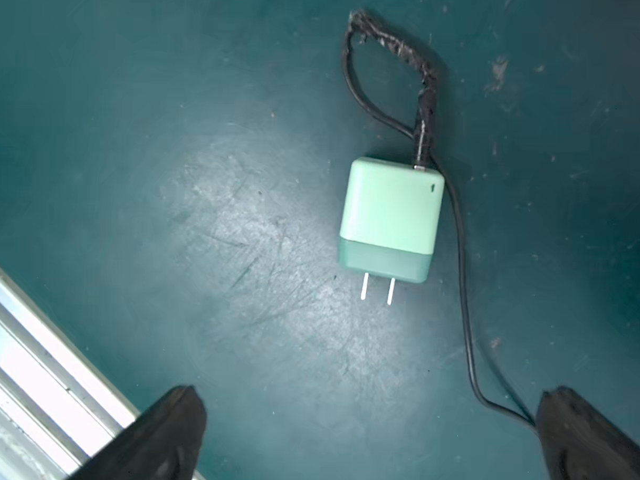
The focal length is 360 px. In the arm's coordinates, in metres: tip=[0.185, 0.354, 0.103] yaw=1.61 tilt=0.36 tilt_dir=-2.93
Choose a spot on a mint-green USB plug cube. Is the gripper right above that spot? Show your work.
Mint-green USB plug cube: pixel (393, 193)
Where the gripper would land: (384, 294)
Gap right in the picture ≈ 0.003 m
Gap up in the picture ≈ 0.051 m
Picture right, in the arm's axes = (cos(yaw), sin(yaw)) = (cos(1.61), sin(1.61)) = (-0.039, 0.999)
Picture up, in the arm's axes = (-sin(yaw), cos(yaw)) = (-0.999, -0.039)
Move = gap right · picture right + gap up · picture up = 0.003 · (-0.039, 0.999) + 0.051 · (-0.999, -0.039) = (-0.051, 0.001) m
Goal = tip + move = (0.185, 0.354) + (-0.051, 0.001) = (0.134, 0.355) m
Distance to move = √((-0.051)² + 0.001²) = 0.051 m
Lined up (within 0.02 m)? 0.051 ≥ 0.02, so no
